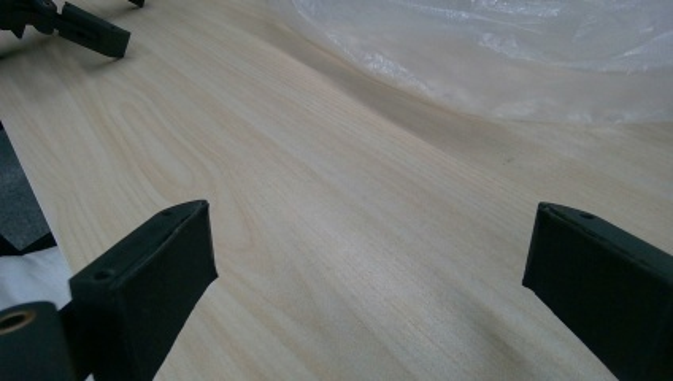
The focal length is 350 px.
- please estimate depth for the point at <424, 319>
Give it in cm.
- I'd estimate 12.1 cm.
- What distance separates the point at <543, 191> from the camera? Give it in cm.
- 14.7 cm from the camera.
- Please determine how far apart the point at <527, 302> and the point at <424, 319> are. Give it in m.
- The distance is about 0.037 m.
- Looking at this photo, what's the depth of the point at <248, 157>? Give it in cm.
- 18.2 cm.
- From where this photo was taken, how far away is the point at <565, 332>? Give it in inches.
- Around 4.5 in.
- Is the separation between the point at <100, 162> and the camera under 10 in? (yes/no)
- Yes
